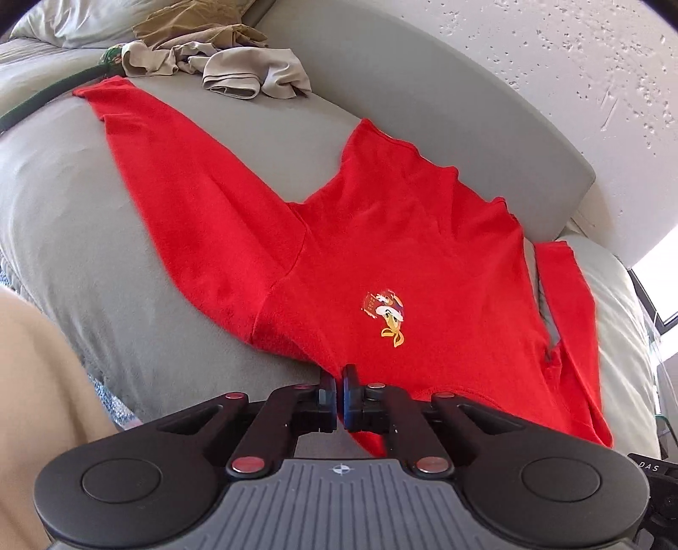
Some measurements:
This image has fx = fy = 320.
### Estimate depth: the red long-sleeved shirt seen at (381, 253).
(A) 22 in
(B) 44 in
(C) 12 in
C

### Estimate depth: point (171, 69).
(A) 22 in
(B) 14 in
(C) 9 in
B

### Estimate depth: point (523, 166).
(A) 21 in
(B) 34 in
A

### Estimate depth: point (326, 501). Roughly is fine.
2 in

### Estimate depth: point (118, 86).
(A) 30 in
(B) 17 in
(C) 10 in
C

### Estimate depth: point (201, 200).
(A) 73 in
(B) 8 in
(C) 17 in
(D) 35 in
B

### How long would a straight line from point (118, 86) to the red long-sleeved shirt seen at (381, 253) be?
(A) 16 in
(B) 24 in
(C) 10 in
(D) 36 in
A

